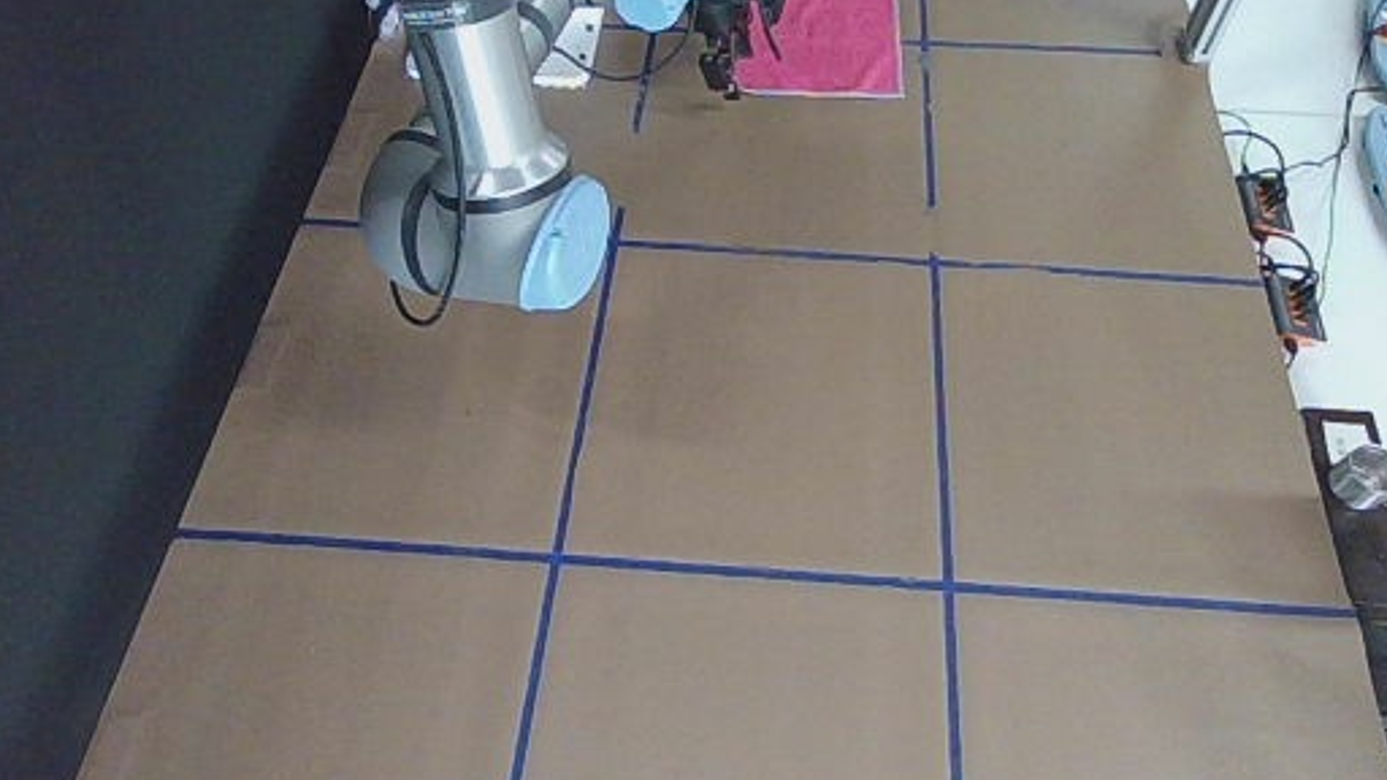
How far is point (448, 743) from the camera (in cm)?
92.2
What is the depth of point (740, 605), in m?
0.995
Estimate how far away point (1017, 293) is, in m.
1.213
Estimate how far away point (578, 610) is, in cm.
99.2
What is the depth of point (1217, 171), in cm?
132.1
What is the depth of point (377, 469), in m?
1.076
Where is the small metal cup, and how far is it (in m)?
(1363, 478), 1.077 m
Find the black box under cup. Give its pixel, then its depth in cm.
(1380, 567), 105.2 cm
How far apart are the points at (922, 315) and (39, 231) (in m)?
0.910
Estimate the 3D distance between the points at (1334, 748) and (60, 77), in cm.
133.1
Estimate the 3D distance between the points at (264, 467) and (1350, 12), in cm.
176.0
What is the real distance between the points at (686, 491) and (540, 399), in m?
0.202
